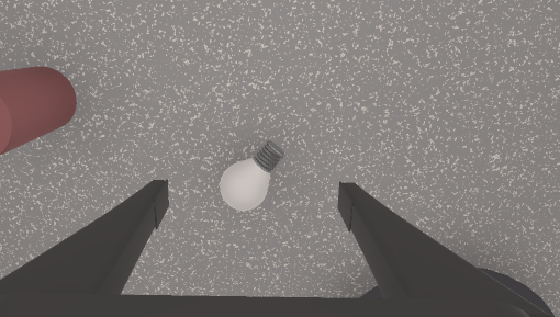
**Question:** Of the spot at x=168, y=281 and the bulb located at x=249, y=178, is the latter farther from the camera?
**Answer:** No

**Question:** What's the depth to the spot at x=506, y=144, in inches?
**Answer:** 8.0 in

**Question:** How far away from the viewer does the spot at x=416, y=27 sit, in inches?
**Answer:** 7.1 in

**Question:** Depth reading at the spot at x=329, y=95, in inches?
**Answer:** 7.4 in

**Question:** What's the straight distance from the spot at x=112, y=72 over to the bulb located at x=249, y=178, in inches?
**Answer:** 3.5 in

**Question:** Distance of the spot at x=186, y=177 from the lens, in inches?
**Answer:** 7.8 in

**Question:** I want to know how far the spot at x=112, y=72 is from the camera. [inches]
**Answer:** 6.9 in

